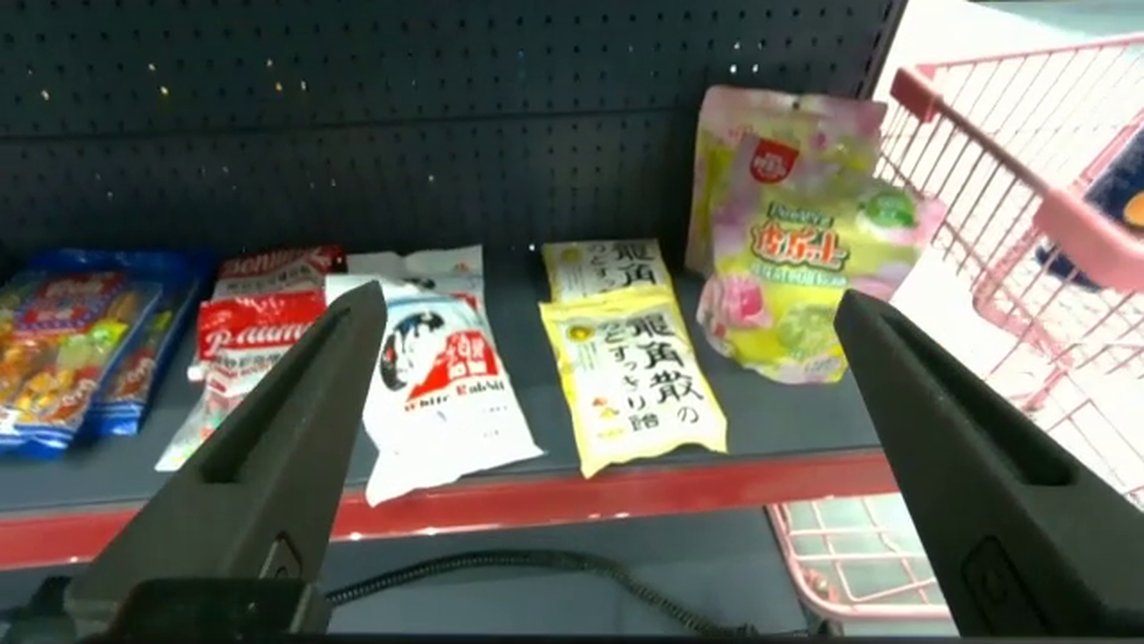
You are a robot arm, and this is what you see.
Q: 200 millimetres wide hole, the snack bags at 626,358 pass or not
Reply YES or NO.
A: YES
Q: Depth to the snack bags at 626,358, please.
A: 484 millimetres
